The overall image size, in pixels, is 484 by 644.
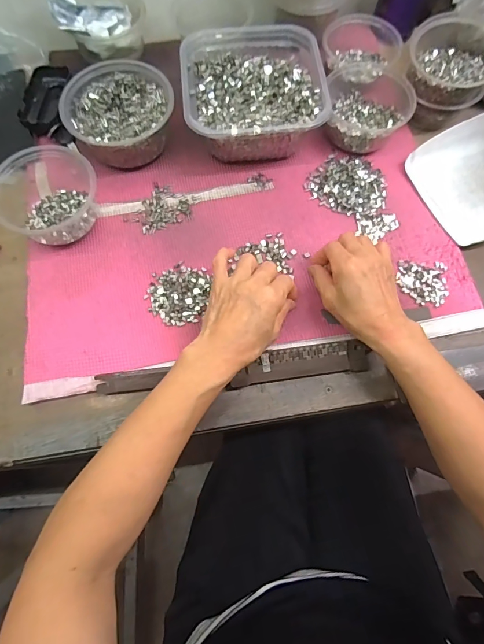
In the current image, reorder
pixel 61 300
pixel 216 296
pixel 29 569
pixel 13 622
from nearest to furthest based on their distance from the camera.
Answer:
pixel 13 622 < pixel 29 569 < pixel 216 296 < pixel 61 300

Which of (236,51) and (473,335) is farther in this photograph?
(236,51)

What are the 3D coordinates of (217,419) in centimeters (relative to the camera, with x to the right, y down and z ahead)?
(-2.7, 10.6, 39.7)

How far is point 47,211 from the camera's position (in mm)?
453

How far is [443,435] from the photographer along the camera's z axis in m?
0.334

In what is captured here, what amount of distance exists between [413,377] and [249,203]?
0.941 feet

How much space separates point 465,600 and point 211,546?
510 mm

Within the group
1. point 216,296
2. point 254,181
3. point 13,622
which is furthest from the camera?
point 254,181

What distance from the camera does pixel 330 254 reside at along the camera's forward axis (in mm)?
388

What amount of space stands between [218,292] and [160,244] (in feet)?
0.428

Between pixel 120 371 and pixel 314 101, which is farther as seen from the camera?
pixel 314 101

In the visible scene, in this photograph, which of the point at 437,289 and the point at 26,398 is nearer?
the point at 26,398

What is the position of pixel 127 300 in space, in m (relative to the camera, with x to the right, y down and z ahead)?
(-0.133, -0.025, 0.428)

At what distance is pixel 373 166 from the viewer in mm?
492

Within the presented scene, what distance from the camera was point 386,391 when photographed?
407 millimetres

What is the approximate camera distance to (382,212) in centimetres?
46.8

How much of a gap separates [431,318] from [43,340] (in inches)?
17.36

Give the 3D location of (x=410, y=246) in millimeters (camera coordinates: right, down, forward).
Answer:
(208, -94, 455)

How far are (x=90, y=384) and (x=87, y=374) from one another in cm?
1.1

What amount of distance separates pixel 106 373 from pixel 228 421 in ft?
0.464

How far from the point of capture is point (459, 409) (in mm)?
331

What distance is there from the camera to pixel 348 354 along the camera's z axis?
15.80 inches

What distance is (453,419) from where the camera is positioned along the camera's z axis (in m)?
0.330
